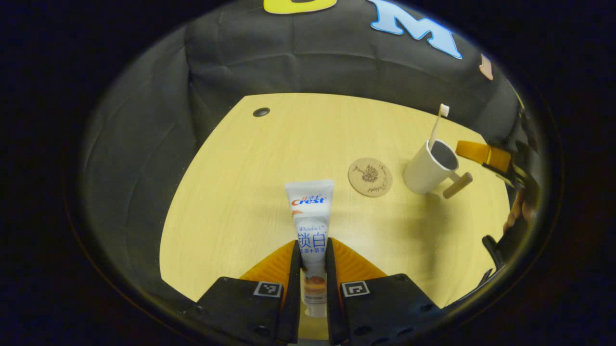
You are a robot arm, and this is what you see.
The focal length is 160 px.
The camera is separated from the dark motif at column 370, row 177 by 0.323 m.
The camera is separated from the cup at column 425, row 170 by 0.238 m.
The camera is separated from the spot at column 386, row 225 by 0.262 m.
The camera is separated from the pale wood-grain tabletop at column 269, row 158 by 0.359 m.
